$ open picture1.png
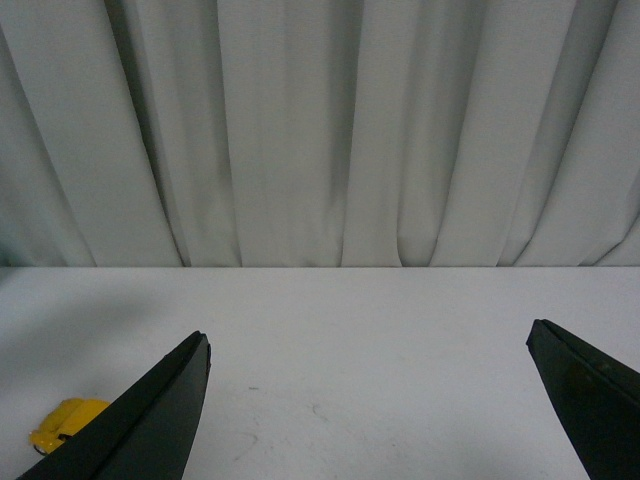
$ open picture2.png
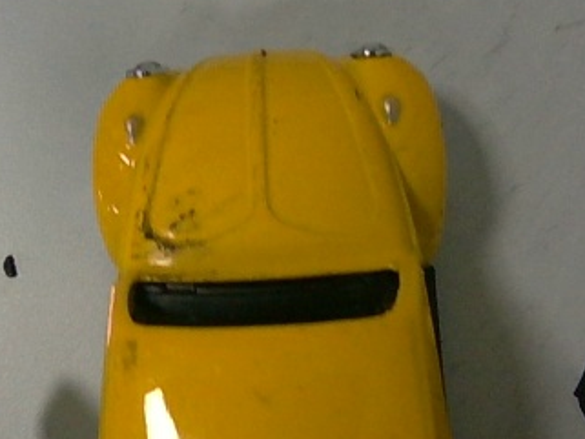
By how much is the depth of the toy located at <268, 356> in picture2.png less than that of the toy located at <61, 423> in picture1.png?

0.265 meters

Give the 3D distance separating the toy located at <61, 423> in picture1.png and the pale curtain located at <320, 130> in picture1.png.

approx. 0.385 meters

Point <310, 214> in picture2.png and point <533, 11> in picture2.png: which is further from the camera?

point <533, 11> in picture2.png

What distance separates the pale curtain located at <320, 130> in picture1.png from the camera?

approx. 0.460 meters

